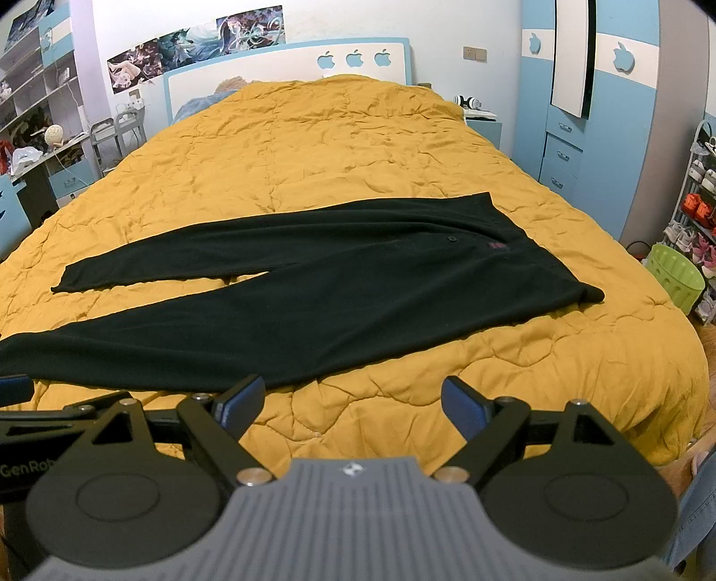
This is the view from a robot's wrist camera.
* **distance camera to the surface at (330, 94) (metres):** 1.391
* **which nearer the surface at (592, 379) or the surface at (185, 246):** surface at (592, 379)
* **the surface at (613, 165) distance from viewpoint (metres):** 1.190
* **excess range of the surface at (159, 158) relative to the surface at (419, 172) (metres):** 0.282
